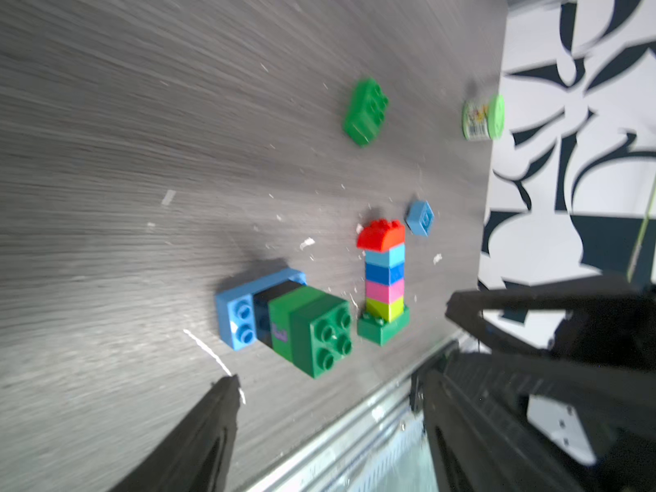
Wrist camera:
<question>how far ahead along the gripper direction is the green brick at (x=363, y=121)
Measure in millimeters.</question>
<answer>206 millimeters</answer>
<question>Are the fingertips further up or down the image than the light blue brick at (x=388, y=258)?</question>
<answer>down</answer>
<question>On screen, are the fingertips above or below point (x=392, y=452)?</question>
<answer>above</answer>
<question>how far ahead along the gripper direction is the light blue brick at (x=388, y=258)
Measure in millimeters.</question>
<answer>181 millimeters</answer>
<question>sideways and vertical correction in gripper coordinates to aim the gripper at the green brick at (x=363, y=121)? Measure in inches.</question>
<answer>1.3 inches right; 2.4 inches up</answer>
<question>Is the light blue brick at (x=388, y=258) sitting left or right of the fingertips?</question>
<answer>right</answer>
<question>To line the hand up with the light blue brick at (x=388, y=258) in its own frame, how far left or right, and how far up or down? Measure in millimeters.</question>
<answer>62 millimeters right; 59 millimeters down</answer>
